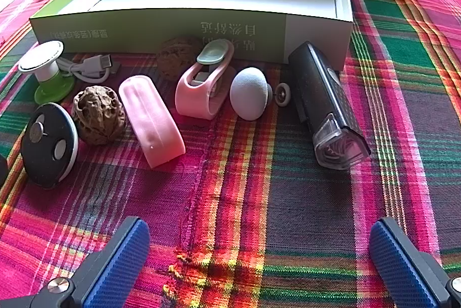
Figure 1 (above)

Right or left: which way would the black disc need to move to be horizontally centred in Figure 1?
right
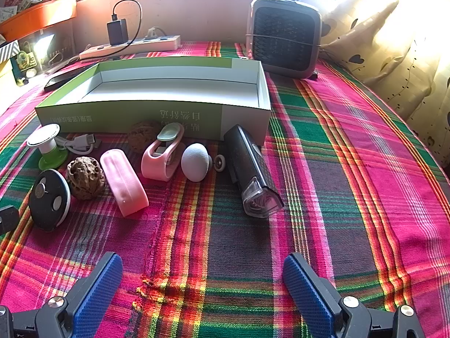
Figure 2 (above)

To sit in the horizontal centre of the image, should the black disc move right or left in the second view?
right
